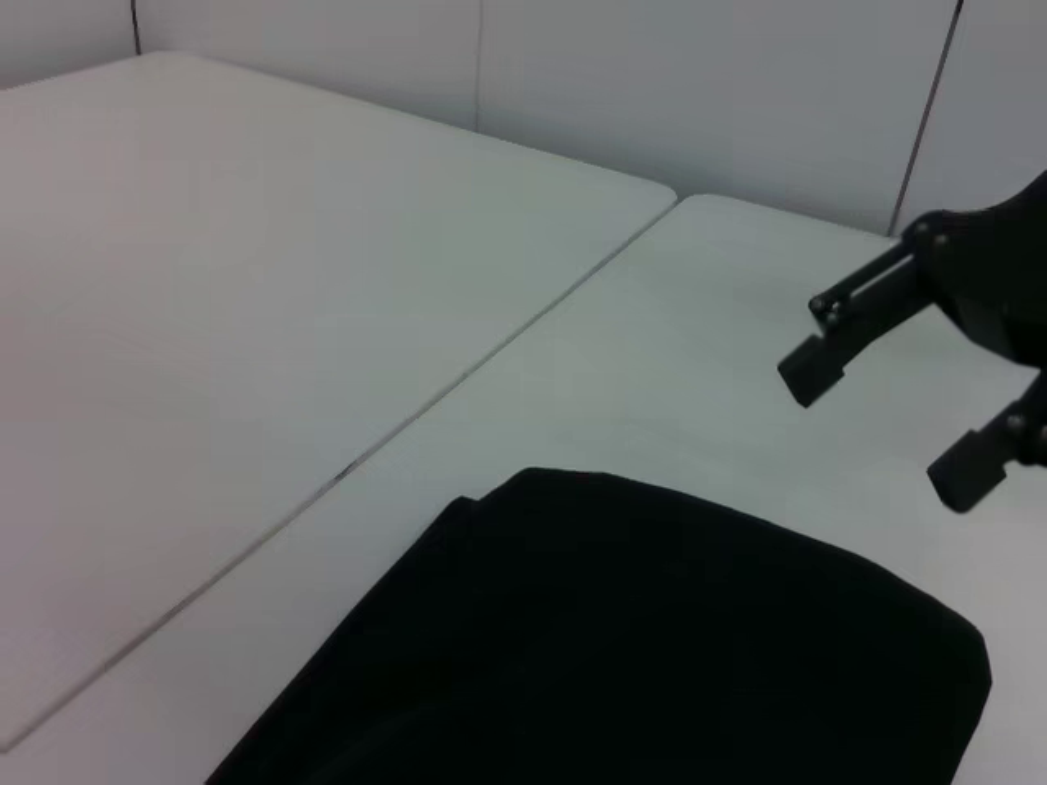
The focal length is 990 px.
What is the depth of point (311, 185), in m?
0.743
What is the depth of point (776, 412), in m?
0.543
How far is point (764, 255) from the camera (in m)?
0.706
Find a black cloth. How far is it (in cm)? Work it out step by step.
Position in the image: (583, 628)
Edge pixels: (339, 627), (972, 627)
Apparent size = 972 − 339 = 633 px
Physical size ≈ 25.2 cm
Distance from the camera = focal length × physical size / apparent size = 990 × 25.2 / 633 = 39.4 cm
